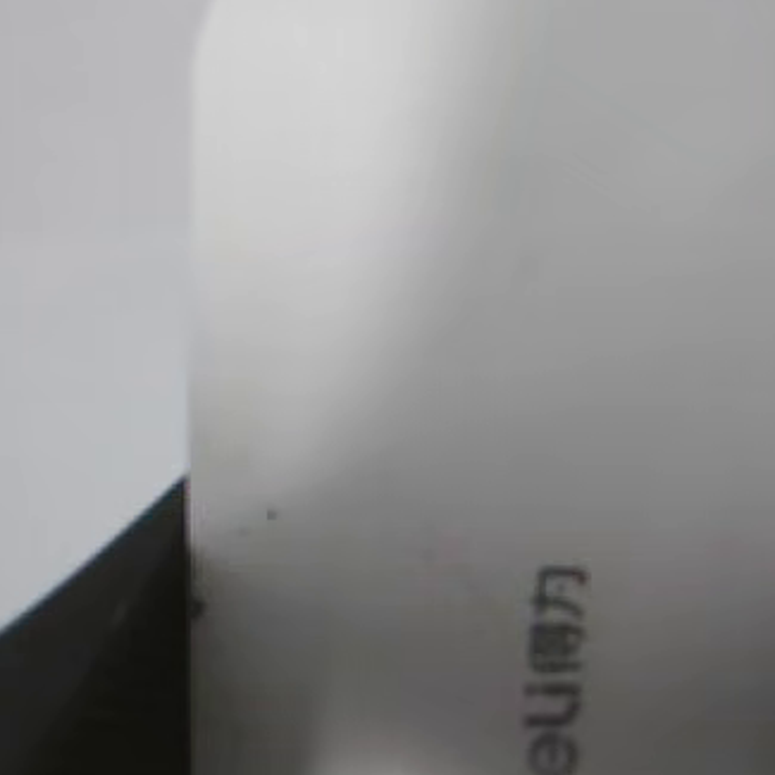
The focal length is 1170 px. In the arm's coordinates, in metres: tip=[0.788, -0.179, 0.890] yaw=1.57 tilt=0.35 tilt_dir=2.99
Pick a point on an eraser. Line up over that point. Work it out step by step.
Eraser: at (549, 404)
Spot straight below the gripper: (547, 531)
Error right in the picture: about -0.001 m
Error up in the picture: about 0.018 m
Picture right, in the arm's axes = (cos(yaw), sin(yaw)) = (cos(1.57), sin(1.57)) = (0.001, 1.000)
Picture up, in the arm's axes = (-sin(yaw), cos(yaw)) = (-1.000, 0.001)
Move = error right * picture right + error up * picture up = -0.001 * (0.001, 1.000) + 0.018 * (-1.000, 0.001) = (-0.018, -0.001) m
Target = tip + move = (0.788, -0.179) + (-0.018, -0.001) = (0.770, -0.180) m
Distance to move = sqrt((-0.018)^2 + (-0.001)^2) = 0.018 m
Lined up already (within 0.02 m)? 0.018 < 0.02, so yes
